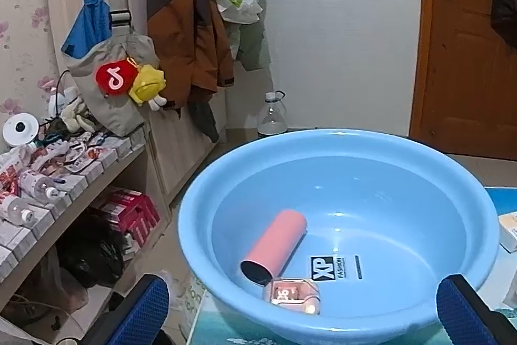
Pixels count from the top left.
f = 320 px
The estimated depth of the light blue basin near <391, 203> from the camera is 14 inches.
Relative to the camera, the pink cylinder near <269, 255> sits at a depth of 11 inches.
